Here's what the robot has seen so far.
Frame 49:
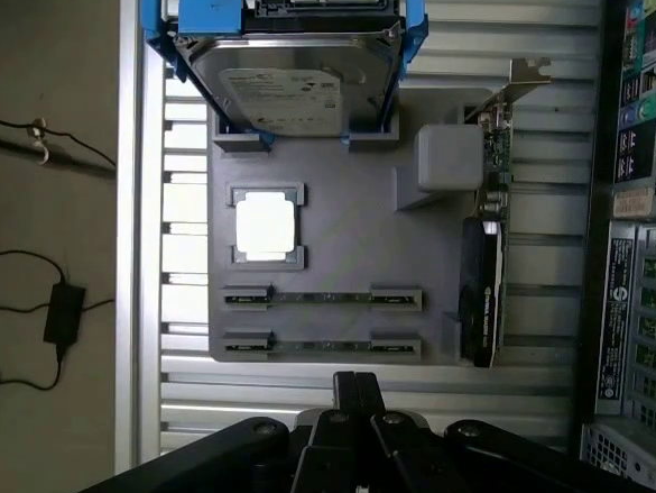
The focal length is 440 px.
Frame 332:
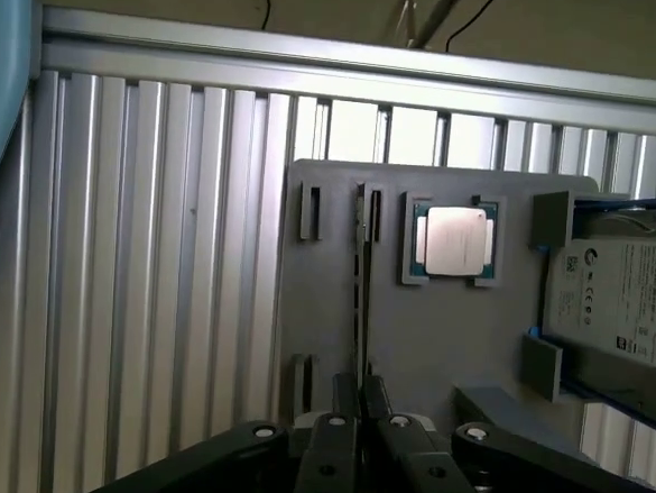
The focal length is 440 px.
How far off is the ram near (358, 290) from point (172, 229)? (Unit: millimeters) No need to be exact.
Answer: 124
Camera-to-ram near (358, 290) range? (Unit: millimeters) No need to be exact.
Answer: 280
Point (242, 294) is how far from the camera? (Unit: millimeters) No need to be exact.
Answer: 284
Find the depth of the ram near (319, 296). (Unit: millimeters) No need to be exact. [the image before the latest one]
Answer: 332
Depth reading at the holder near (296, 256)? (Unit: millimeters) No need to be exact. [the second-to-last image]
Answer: 326
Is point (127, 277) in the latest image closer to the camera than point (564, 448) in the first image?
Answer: yes
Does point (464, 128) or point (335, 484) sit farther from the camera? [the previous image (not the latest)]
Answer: point (464, 128)
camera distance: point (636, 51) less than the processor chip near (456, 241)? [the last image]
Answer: no
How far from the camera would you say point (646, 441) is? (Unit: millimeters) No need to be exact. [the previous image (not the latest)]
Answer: 286
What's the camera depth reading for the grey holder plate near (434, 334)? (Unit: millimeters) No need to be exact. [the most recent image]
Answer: 288
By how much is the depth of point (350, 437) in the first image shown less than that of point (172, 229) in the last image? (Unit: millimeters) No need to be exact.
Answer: 179
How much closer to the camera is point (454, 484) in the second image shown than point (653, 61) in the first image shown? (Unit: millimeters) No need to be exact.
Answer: 211
